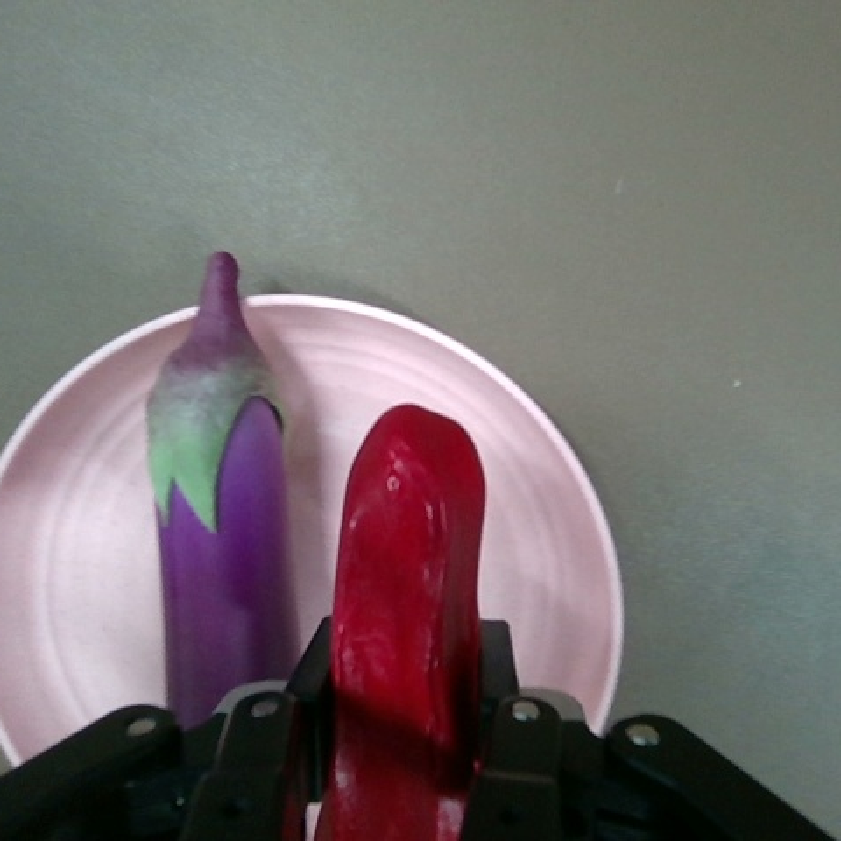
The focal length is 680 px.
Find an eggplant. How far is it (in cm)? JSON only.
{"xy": [219, 524], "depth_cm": 17.3}
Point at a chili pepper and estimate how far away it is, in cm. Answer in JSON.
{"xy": [400, 612], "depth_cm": 12.1}
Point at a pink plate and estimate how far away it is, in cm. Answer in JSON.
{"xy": [63, 524], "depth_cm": 21.5}
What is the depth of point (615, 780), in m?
0.106
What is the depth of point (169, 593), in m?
0.178
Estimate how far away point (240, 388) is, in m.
0.176
